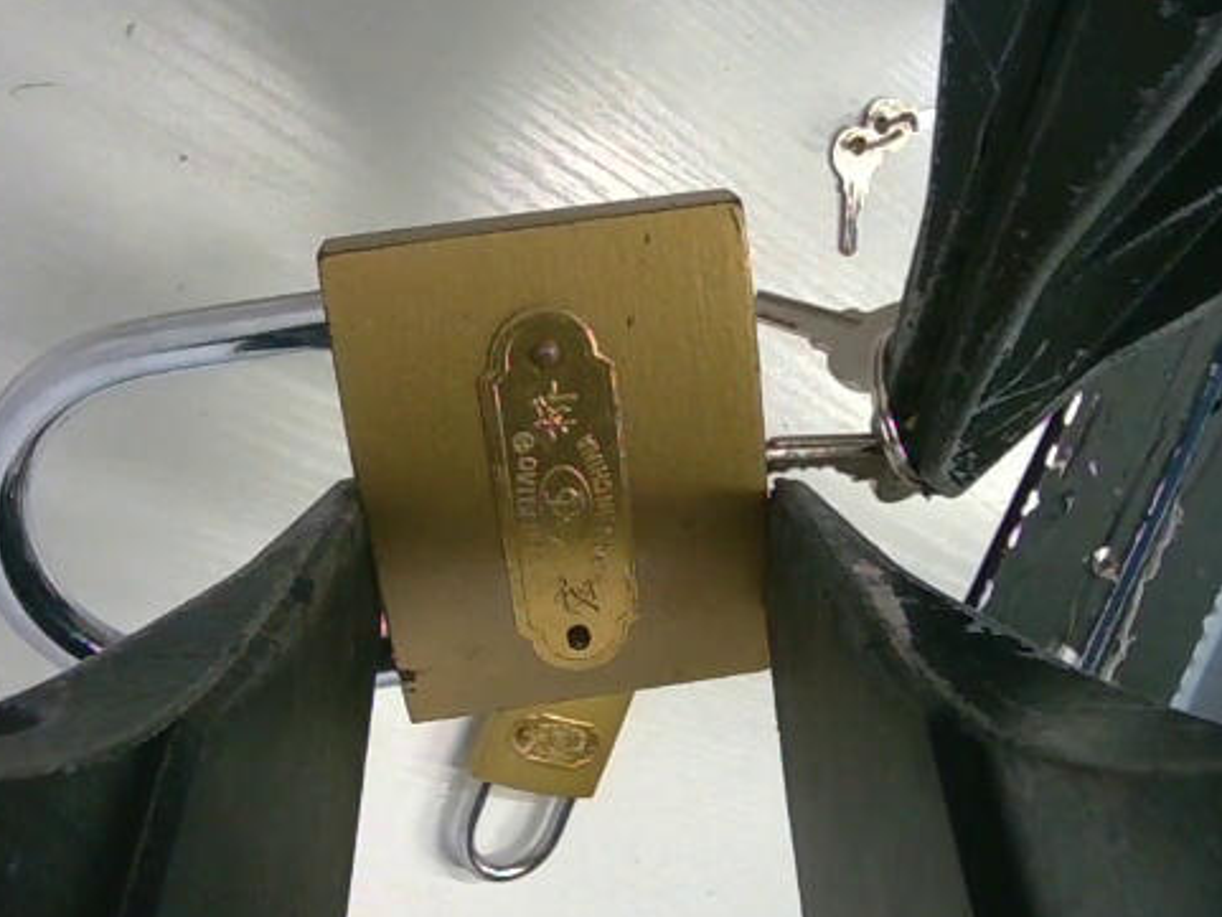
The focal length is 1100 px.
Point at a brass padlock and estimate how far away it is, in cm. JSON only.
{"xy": [547, 361], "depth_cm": 13.0}
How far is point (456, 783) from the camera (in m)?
0.281
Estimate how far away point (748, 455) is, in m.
0.136
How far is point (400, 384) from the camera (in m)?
0.129
